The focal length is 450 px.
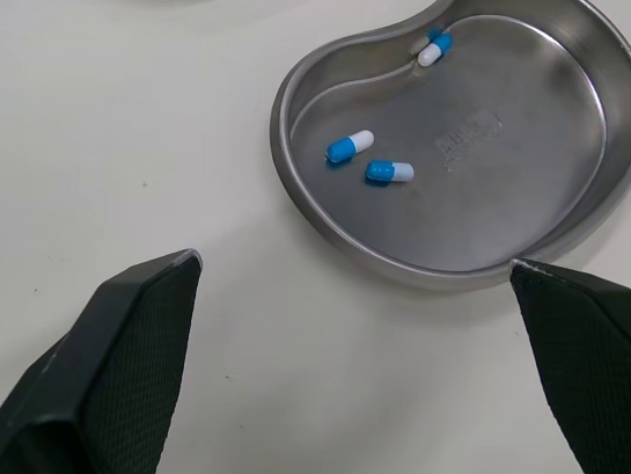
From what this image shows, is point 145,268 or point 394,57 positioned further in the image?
point 394,57

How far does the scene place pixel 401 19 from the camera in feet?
0.71

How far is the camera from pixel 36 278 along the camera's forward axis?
15.5cm

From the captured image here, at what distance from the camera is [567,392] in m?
0.08

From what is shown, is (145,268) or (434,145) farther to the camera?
(434,145)

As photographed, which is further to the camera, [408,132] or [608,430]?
[408,132]

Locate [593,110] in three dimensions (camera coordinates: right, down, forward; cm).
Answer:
(13.3, -6.0, 21.2)

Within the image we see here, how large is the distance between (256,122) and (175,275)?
11.3 centimetres

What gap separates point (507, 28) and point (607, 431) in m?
0.20

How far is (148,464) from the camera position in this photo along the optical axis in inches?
2.82

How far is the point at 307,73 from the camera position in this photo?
17.2 cm

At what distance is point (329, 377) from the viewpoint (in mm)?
153

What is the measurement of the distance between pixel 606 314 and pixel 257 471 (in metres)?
0.10

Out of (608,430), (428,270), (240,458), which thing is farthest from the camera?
(428,270)

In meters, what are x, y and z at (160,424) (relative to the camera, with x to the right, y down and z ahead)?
(-0.026, 0.031, 0.076)

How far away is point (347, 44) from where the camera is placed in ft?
0.58

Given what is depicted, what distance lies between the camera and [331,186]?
0.18m

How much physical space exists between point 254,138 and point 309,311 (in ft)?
0.24

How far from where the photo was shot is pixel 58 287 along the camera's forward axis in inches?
6.10

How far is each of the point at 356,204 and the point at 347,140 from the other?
0.03 m

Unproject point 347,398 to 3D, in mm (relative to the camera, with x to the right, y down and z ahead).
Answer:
(11, 54, 150)

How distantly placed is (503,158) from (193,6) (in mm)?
151

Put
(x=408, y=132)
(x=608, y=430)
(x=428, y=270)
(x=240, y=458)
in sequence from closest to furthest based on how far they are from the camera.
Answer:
(x=608, y=430) → (x=240, y=458) → (x=428, y=270) → (x=408, y=132)
